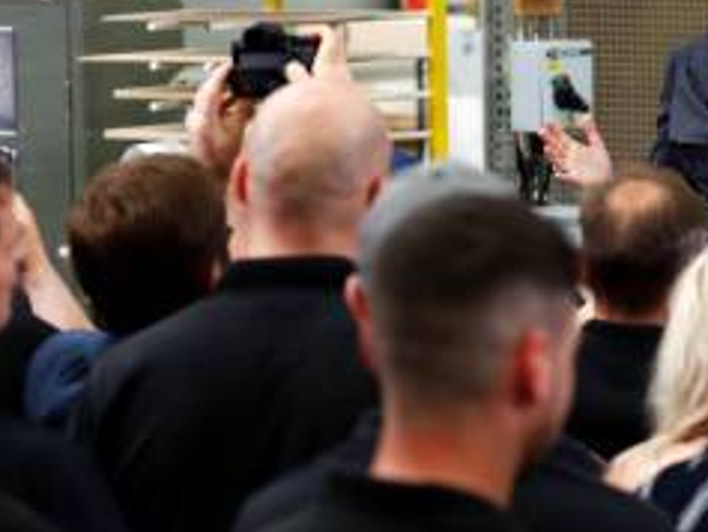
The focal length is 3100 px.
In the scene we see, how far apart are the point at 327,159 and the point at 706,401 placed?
1.75 ft

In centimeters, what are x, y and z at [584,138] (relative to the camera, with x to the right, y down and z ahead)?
(49, -27, 660)

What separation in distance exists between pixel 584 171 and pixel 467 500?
12.4 feet

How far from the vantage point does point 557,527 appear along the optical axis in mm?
2856

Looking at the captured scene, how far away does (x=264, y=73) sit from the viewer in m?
5.35

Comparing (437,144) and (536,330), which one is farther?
(437,144)

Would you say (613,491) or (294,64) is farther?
(294,64)

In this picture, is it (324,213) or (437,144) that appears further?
(437,144)

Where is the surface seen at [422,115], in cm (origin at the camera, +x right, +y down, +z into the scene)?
(18, -40, 826)

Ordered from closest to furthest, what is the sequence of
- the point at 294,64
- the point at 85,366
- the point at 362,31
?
the point at 85,366
the point at 294,64
the point at 362,31

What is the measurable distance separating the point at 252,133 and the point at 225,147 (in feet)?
4.57

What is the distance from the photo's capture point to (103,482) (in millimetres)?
3574

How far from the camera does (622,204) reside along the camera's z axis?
4114 millimetres

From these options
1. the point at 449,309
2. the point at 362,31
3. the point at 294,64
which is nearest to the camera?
the point at 449,309

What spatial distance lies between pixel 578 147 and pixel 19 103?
2454 millimetres

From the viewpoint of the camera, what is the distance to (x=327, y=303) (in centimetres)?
366

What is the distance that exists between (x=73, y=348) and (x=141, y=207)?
0.73 ft

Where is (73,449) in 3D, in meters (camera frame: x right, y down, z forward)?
(-0.30, 0.20, 3.36)

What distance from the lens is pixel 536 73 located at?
6.63 meters

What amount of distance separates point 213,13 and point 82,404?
3693mm

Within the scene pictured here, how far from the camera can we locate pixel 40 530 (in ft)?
9.66

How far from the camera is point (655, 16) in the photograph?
8.11 metres

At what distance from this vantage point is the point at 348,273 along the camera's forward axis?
372cm
